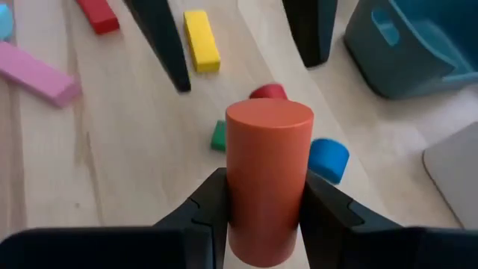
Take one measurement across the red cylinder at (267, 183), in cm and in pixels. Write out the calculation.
Real span ≈ 2.6 cm
Edges: (228, 183), (304, 183)
Apparent span = 304 − 228 = 76 px
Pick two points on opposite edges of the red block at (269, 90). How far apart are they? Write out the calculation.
Real span ≈ 3.0 cm
Edges: (254, 90), (285, 91)
Apparent span = √((285 − 254)² + (91 − 90)²) = 31 px
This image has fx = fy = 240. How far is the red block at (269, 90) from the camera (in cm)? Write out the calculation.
Depth = focal length × real span ÷ apparent span = 240 × 3.0 ÷ 31 = 23.2 cm
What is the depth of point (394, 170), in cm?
24.4
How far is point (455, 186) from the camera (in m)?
0.227
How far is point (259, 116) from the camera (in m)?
0.076
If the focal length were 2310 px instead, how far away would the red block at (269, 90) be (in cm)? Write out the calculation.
Depth = focal length × real span ÷ apparent span = 2310 × 3.0 ÷ 31 = 223.5 cm
